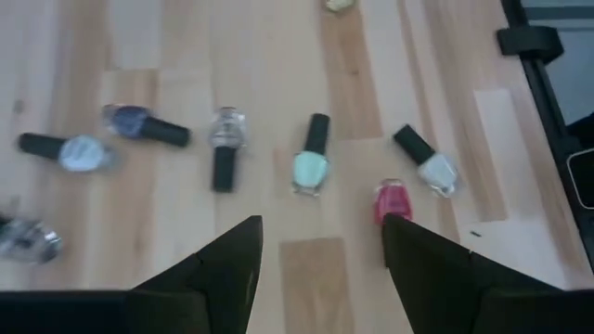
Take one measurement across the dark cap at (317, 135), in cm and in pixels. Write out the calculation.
True size ~ 3.0 cm
Endpoints: (314, 152), (322, 114)
Size in pixels = sqrt((322 - 314)**2 + (152 - 114)**2) = 39 px
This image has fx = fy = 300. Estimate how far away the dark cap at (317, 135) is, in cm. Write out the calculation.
Distance from the camera = focal length * true size / size in pixels = 300 * 3.0 / 39 = 23.1 cm
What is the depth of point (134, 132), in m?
0.22
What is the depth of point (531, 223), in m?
0.23
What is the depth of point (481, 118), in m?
0.25
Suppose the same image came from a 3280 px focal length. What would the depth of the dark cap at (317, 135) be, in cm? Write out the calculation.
Distance from the camera = focal length * true size / size in pixels = 3280 * 3.0 / 39 = 252.3 cm
